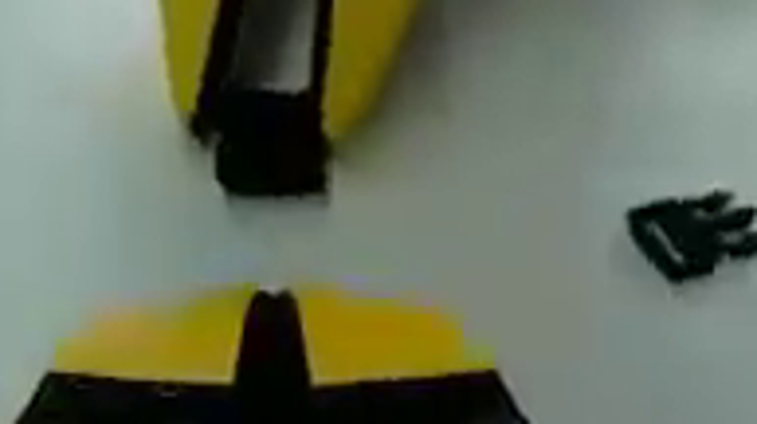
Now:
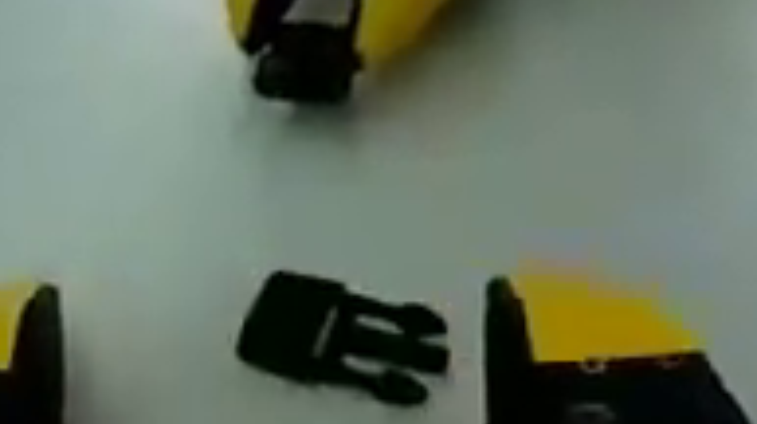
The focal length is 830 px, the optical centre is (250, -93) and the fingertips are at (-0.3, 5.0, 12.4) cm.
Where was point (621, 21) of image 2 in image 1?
[561, 60]
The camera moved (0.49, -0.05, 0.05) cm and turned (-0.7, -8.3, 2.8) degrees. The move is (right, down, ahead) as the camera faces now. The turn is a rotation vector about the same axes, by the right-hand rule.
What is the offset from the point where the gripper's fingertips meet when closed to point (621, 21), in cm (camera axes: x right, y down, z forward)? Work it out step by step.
In image 1: (561, 60)
Lens distortion: too large to triangulate
Depth ≈ 21.8 cm
Right of the camera ≈ 10.6 cm
Down from the camera ≈ 3.3 cm
Offset = (right, down, depth) − fingertips = (10.6, 3.3, 21.8) − (-0.3, 5.0, 12.4) = (10.9, -1.7, 9.4) cm
Is that point where the fingertips would close? no
